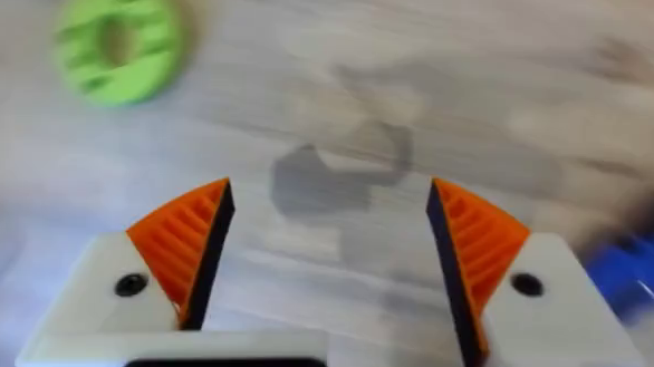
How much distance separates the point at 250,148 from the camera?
313mm

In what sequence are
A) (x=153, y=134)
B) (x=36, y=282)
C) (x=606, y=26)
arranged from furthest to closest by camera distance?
(x=36, y=282) → (x=153, y=134) → (x=606, y=26)

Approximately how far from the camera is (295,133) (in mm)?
306

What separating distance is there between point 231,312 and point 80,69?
22.3 centimetres

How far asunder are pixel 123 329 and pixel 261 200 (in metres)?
0.22

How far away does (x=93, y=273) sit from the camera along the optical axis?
0.402ft

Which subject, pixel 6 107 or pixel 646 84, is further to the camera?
pixel 6 107

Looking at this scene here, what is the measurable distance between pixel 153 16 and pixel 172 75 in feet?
0.14

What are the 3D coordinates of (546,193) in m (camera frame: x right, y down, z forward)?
(0.158, 0.007, 0.295)

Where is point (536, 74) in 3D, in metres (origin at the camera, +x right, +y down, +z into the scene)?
(0.142, -0.075, 0.278)

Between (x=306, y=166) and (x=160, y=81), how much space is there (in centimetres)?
12.2

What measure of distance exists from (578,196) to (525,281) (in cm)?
21.0

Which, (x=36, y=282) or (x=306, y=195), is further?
(x=36, y=282)

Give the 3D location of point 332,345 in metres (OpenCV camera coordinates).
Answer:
(0.004, 0.135, 0.342)

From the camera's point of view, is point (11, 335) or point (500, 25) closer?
point (500, 25)

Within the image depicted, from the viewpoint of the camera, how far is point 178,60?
29.5 centimetres

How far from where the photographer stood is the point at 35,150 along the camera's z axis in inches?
13.13

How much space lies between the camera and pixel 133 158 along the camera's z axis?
325mm

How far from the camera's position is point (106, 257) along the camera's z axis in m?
0.13

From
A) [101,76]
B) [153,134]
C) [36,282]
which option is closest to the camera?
[101,76]

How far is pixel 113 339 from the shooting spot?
0.10m

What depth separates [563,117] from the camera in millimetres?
282

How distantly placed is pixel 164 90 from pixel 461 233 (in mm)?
254
